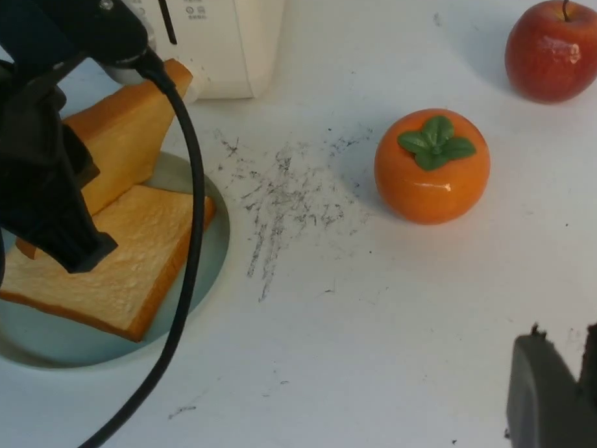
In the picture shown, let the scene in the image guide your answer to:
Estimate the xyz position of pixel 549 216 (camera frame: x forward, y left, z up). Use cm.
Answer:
(44.6, -19.3, 0.6)

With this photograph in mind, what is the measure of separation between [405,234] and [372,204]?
0.039 metres

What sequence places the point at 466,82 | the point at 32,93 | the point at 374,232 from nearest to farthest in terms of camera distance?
the point at 32,93 → the point at 374,232 → the point at 466,82

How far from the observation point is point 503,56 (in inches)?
22.18

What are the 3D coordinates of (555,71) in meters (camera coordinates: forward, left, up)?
(0.469, -0.207, 0.123)

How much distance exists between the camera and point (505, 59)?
20.09 inches

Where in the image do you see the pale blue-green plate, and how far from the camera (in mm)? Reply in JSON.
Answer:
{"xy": [37, 342], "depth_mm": 404}

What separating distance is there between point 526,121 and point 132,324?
0.365 metres

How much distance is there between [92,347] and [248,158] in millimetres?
195

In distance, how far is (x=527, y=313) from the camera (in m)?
0.399

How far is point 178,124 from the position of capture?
52.3cm

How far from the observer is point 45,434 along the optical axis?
0.369 m

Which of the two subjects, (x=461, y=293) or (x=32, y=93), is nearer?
(x=32, y=93)

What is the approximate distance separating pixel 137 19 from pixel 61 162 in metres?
0.069

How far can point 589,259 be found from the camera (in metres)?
0.422

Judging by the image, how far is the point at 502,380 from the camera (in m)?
0.372

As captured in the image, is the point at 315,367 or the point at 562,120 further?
the point at 562,120

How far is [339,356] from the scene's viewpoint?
388 mm
